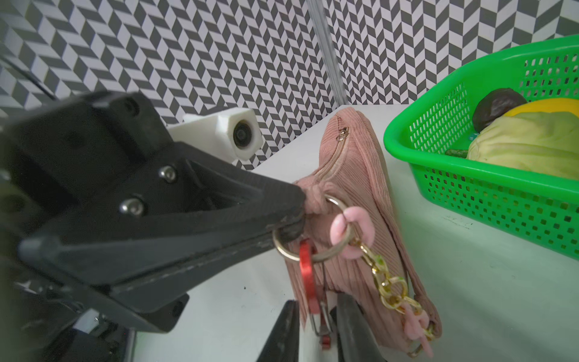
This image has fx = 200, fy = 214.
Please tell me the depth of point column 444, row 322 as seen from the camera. 17.6 centimetres from the camera.
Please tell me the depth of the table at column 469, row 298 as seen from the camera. 18.0 centimetres from the camera.
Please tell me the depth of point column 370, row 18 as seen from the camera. 48.7 centimetres from the camera.
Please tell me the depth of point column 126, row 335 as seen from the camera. 30.1 centimetres from the camera.
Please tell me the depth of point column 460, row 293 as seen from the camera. 18.5 centimetres from the camera.
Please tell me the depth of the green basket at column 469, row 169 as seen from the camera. 16.7 centimetres from the camera.
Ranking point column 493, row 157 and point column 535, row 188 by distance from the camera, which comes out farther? Point column 493, row 157 is further.
